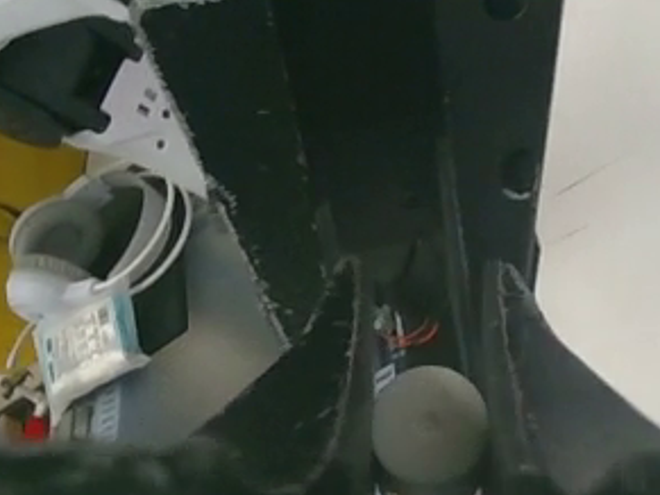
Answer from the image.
What distance separates the point at (611, 139) from the camera? A rough figure will do.
27 inches

Tell me the distance between the point at (556, 12) and the point at (611, 139). A rough figure will do.
23 inches

What's the depth to the point at (107, 212)? A rough figure will do.
44 inches

